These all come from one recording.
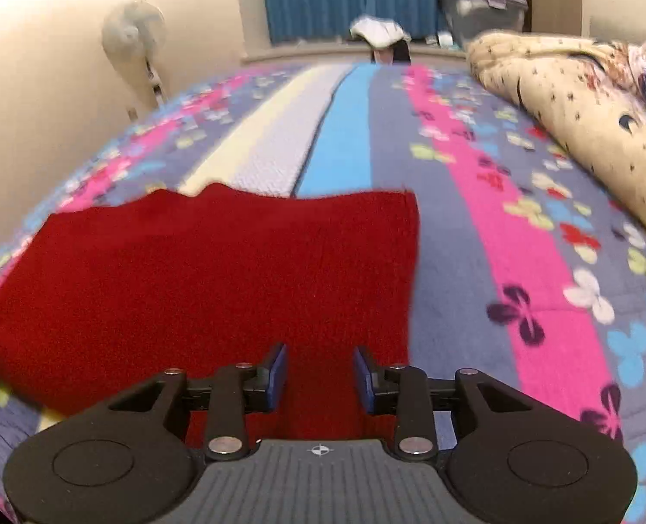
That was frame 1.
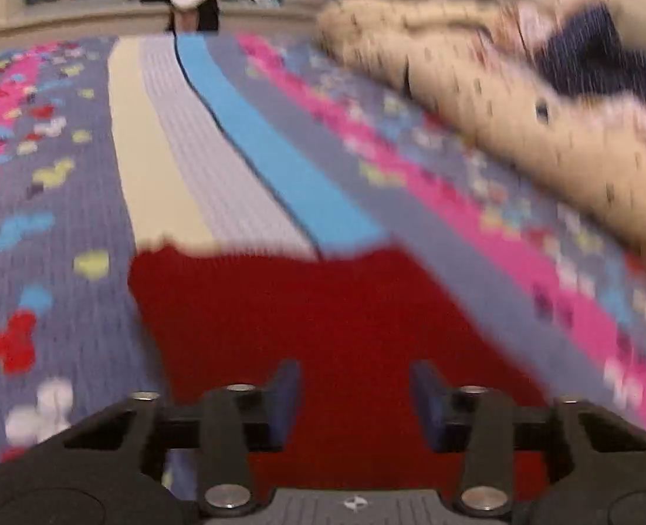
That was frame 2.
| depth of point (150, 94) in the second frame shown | 82.4 cm. |
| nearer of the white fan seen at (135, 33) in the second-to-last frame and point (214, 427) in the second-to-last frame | Point (214, 427) in the second-to-last frame. |
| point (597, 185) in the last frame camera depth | 68.6 cm. |
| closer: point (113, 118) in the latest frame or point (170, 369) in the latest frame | Point (170, 369) in the latest frame. |
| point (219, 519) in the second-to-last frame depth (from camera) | 3.6 cm. |
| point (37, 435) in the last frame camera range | 25.1 cm. |
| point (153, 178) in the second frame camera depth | 55.8 cm. |
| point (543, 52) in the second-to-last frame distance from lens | 71.6 cm. |
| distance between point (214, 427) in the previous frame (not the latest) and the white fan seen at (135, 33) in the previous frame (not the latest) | 218.3 cm. |
